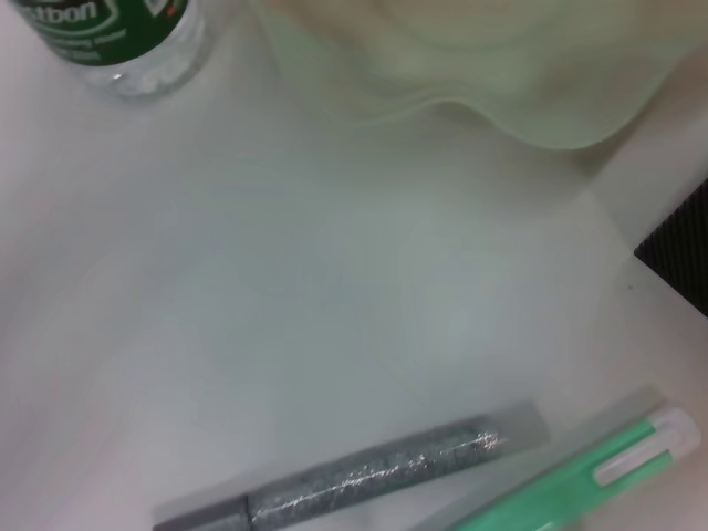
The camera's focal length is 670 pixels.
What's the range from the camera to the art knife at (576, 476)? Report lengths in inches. 8.4 in
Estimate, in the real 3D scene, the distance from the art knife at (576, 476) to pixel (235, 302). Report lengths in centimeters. 13.0 cm
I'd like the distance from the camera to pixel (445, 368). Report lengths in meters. 0.231 m
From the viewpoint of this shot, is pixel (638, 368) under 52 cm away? yes
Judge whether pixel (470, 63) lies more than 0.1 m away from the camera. yes
